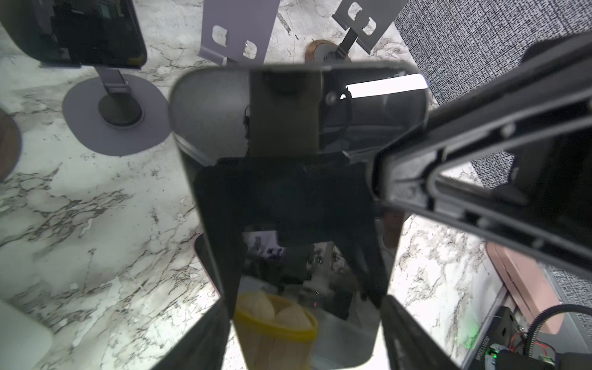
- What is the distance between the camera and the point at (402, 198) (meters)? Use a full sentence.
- The point at (402, 198) is at a depth of 0.064 m.
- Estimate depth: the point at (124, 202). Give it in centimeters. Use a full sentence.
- The camera sees the point at (124, 202) at a depth of 18.9 cm.
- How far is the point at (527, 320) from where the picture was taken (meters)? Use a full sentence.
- From the viewpoint of this photo, the point at (527, 320) is 0.374 m away.
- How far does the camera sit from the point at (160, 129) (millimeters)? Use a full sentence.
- The range from the camera to the point at (160, 129) is 215 mm.
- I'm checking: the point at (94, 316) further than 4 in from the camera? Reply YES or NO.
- YES
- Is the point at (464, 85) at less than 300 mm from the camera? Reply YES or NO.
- NO
